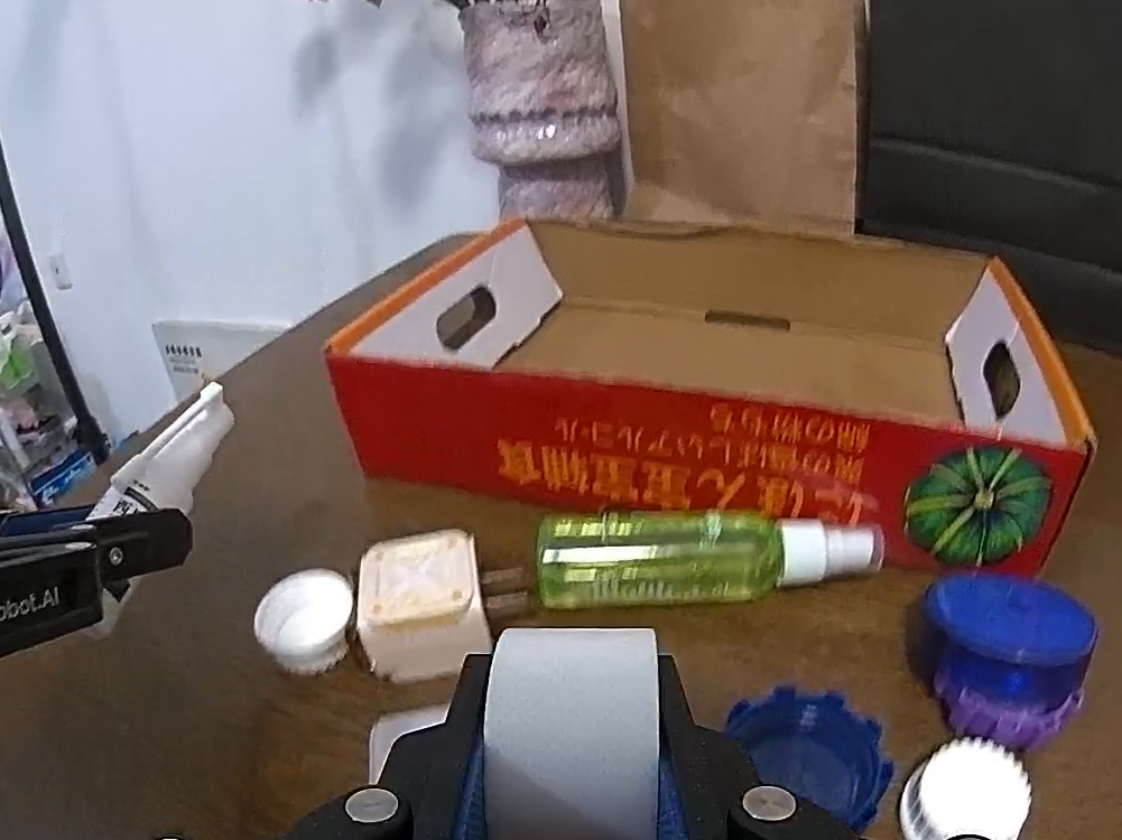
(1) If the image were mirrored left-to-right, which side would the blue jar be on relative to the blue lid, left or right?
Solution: Left
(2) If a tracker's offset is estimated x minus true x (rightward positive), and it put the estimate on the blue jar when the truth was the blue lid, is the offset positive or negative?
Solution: Positive
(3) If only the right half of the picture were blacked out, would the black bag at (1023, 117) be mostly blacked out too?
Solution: Yes
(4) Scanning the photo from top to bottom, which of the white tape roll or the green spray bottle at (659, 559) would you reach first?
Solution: The green spray bottle
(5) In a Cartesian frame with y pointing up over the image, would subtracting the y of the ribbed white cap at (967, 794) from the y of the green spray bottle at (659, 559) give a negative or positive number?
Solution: Positive
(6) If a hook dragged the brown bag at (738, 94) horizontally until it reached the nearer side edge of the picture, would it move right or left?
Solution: Right
